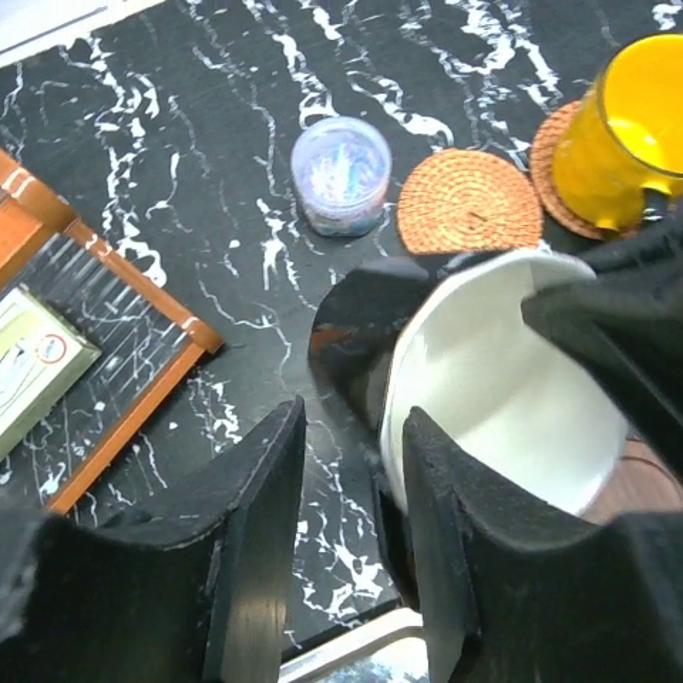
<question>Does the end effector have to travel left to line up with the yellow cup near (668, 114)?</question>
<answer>Nope</answer>
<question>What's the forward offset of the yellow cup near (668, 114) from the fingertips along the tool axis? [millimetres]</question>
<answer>264</answer>
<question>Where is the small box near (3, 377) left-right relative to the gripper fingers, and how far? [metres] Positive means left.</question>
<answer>0.200</answer>
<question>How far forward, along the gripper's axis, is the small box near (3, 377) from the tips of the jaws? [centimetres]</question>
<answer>10.4</answer>
